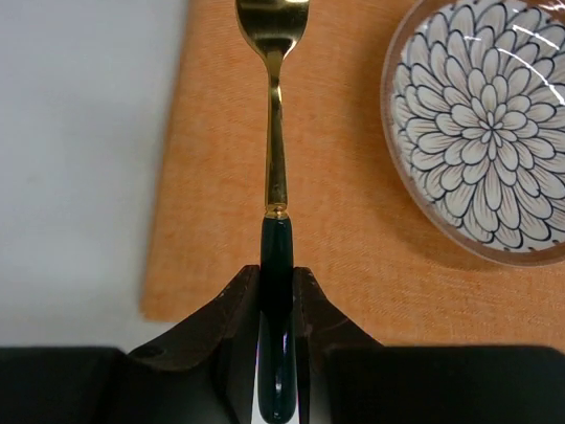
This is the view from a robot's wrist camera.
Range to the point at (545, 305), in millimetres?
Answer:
291 mm
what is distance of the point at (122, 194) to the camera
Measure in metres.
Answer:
0.260 m
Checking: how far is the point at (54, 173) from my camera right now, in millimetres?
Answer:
254 mm
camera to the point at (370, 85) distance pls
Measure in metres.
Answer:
0.292 m
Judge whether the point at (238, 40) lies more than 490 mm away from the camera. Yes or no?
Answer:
no
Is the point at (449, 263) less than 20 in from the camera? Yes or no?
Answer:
yes
